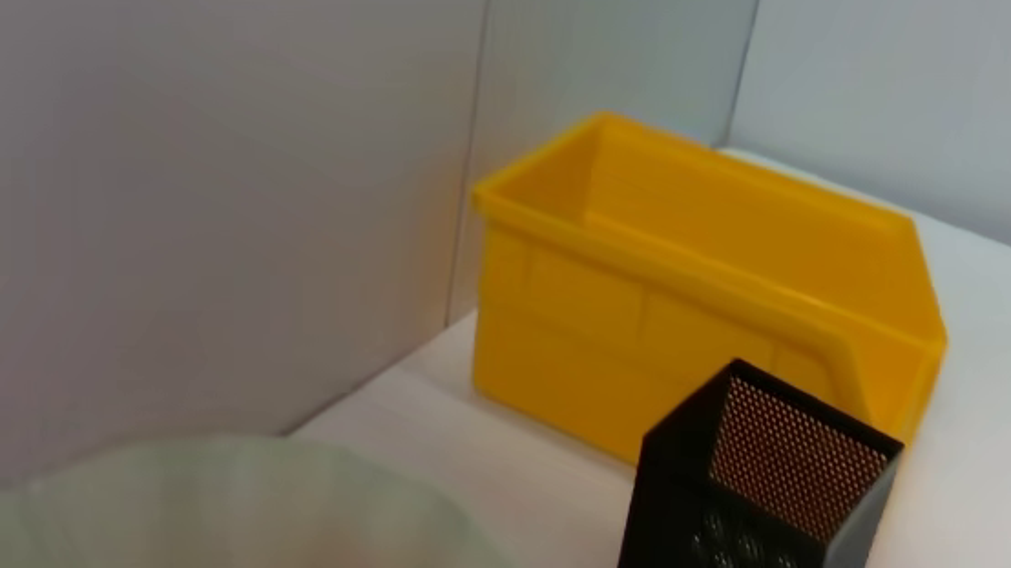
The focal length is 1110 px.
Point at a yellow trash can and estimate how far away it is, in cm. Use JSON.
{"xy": [650, 258], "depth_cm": 49.0}
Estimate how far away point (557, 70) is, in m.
0.642
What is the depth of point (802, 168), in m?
0.944
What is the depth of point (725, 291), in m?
0.476
